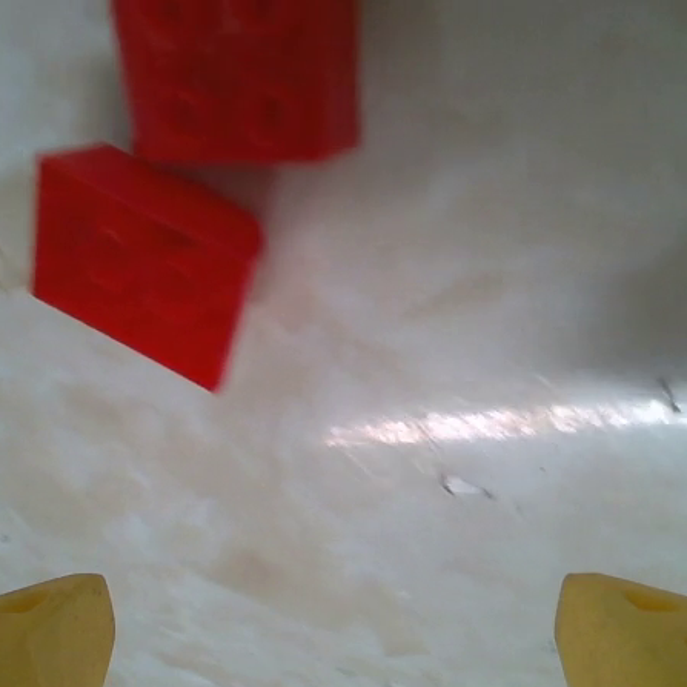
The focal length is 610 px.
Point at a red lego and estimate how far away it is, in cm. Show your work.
Pixel: (148, 257)
Endpoints: (39, 199), (242, 308)
Apparent size = √((242 − 39)² + (308 − 199)²) = 230 px
Actual size ≈ 4.7 cm
Depth = focal length × actual size / apparent size = 610 × 4.7 / 230 = 12.5 cm
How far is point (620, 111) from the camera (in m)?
0.10
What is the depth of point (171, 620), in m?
0.21
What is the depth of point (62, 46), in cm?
12.7
